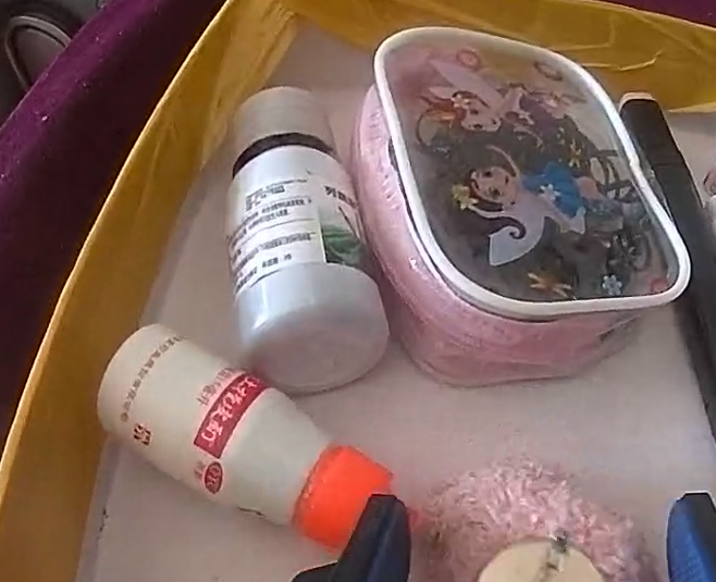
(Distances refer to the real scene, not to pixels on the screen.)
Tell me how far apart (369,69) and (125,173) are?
79 mm

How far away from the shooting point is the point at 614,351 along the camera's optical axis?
0.151 metres

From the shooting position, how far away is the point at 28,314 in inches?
6.55

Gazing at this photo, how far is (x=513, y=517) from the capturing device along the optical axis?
11.4 centimetres

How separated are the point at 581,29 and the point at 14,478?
18.4cm

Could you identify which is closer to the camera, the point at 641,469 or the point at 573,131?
the point at 641,469

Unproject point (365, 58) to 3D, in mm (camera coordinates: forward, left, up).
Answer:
(191, 0, 69)

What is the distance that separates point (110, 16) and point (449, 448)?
0.220m

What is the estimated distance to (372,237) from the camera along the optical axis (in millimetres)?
146

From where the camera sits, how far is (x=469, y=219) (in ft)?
0.453

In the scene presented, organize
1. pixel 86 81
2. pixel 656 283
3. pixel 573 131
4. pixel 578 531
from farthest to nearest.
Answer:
pixel 86 81
pixel 573 131
pixel 656 283
pixel 578 531

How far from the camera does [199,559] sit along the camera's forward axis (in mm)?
131

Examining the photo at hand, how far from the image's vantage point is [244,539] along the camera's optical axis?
13.3 centimetres

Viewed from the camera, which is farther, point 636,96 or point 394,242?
point 636,96

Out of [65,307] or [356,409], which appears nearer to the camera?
[65,307]

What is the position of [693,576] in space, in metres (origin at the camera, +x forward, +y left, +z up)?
(0.087, -0.050, -0.044)

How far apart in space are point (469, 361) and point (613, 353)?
0.039m

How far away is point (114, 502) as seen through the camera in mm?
137

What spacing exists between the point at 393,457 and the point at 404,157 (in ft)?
0.213

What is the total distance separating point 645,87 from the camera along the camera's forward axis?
0.187m

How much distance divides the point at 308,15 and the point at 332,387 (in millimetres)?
111

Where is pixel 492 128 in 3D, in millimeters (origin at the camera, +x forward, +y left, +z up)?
(154, -31, 39)

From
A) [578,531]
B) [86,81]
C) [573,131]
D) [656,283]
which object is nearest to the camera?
[578,531]
